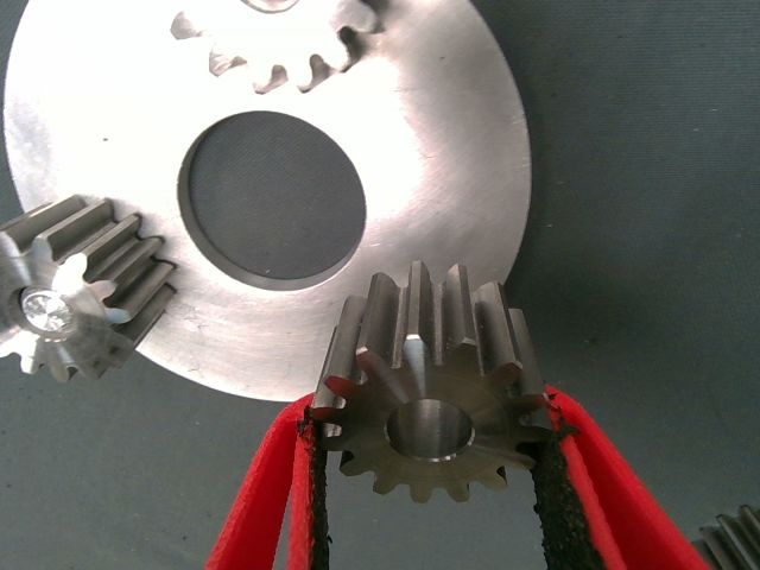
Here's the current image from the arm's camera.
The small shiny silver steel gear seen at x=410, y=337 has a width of 40 mm.
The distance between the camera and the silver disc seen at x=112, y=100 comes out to 108 mm.
